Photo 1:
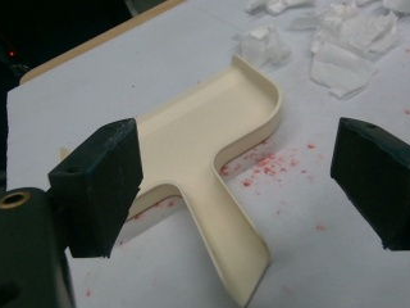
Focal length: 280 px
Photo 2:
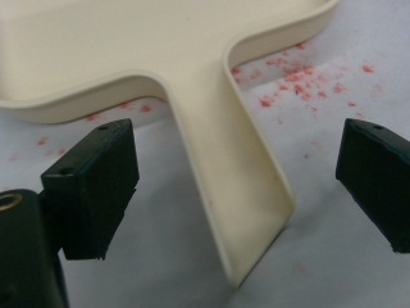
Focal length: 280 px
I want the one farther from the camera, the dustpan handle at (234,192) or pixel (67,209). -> The dustpan handle at (234,192).
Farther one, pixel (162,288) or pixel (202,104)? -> Pixel (202,104).
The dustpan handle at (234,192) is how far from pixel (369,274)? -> 5.5 cm.
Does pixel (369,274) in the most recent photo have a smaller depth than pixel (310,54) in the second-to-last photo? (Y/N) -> Y.
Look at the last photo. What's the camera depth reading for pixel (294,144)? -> 11.3 cm.
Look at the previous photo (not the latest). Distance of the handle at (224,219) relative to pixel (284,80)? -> 13.5 cm.
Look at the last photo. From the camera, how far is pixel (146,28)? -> 14.2 cm.
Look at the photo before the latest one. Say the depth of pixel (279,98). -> 19.3 cm.
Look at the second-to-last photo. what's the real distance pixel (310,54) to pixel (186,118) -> 12.8 cm.
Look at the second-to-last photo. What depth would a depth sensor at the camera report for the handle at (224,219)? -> 17.1 cm.
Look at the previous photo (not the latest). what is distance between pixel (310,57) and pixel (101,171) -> 22.6 cm.
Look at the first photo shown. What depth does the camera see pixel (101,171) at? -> 8.0 cm.
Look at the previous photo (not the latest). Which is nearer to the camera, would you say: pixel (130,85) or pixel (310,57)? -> Pixel (310,57).
